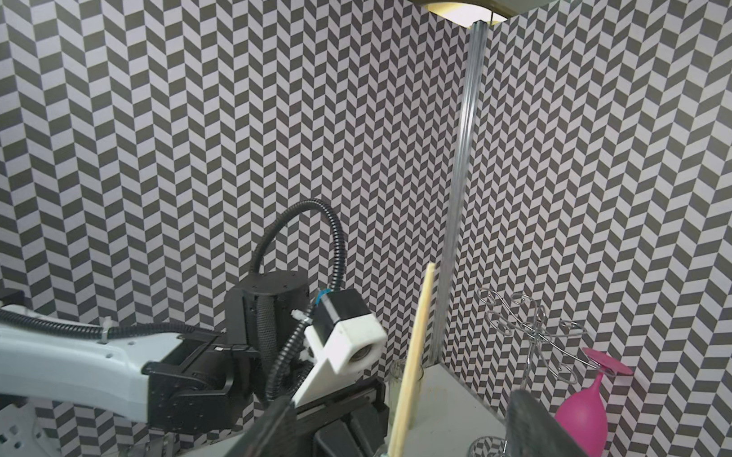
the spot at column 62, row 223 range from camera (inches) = 20.1
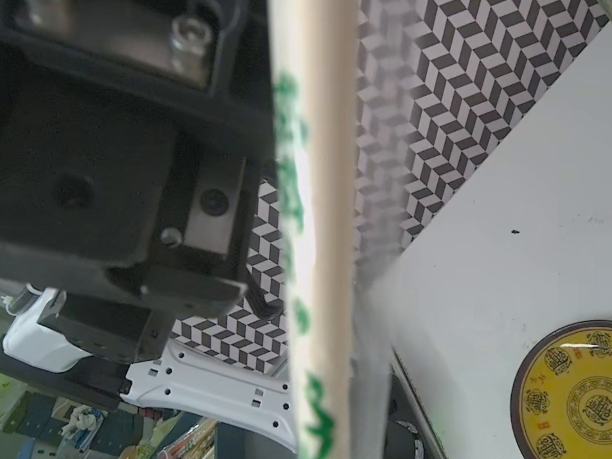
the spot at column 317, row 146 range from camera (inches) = 1.8
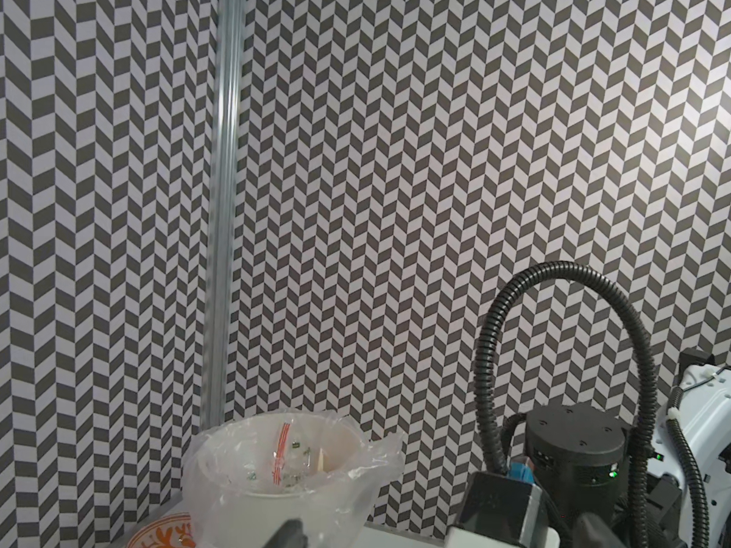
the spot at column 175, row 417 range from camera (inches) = 29.9
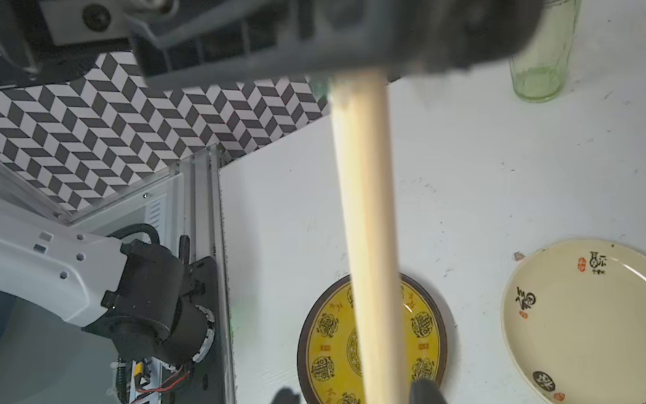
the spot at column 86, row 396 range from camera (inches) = 19.9
